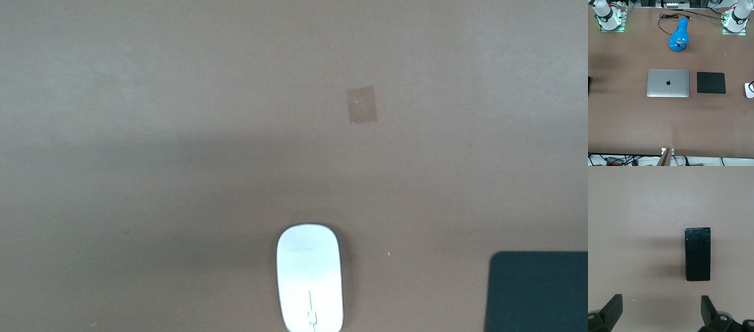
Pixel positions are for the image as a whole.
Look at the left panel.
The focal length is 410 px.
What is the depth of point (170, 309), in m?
0.406
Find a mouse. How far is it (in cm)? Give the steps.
Location: (309, 281)
Edge pixels: (278, 282), (342, 279)
Apparent size = sqrt((342 - 278)**2 + (282 - 279)**2) = 64 px
Physical size ~ 5.9 cm
Depth = focal length * physical size / apparent size = 410 * 5.9 / 64 = 37.8 cm
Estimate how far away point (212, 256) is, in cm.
39.0
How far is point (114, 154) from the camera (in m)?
0.371
